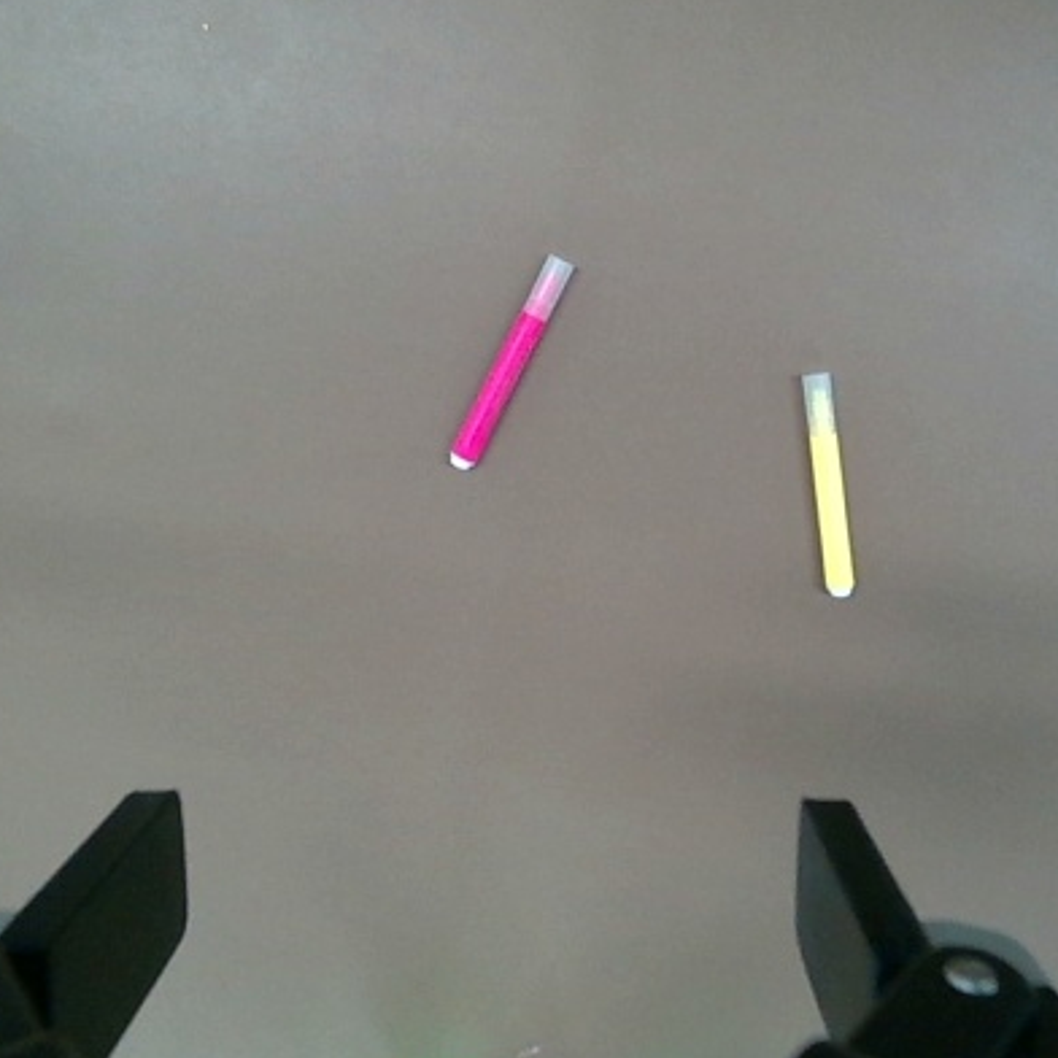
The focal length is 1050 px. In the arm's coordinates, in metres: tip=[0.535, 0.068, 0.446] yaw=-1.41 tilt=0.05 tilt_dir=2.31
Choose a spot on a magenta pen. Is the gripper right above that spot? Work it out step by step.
Magenta pen: at (524, 336)
Spot straight below the gripper: (576, 433)
Offset right in the picture ≈ -0.028 m
Offset up in the picture ≈ 0.057 m
Picture right, in the arm's axes = (cos(yaw), sin(yaw)) = (cos(-1.41), sin(-1.41)) = (0.160, -0.987)
Picture up, in the arm's axes = (-sin(yaw), cos(yaw)) = (0.987, 0.160)
Move = offset right * picture right + offset up * picture up = -0.028 * (0.160, -0.987) + 0.057 * (0.987, 0.160) = (0.052, 0.037) m
Target = tip + move = (0.535, 0.068) + (0.052, 0.037) = (0.587, 0.105) m
Distance to move = sqrt(0.052^2 + 0.037^2) = 0.064 m
Lined up (within 0.02 m)? 0.064 >= 0.02, so no
